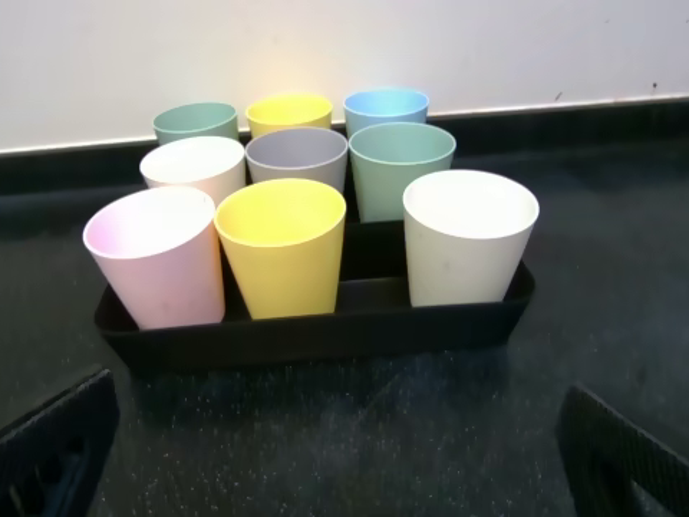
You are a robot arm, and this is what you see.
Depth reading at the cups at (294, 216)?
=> Around 300 mm.
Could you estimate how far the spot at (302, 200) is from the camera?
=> Around 292 mm.
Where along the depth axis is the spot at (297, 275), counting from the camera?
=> Around 247 mm.
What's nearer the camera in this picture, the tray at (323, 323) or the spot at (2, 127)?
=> The tray at (323, 323).
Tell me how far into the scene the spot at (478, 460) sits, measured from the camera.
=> Around 235 mm.
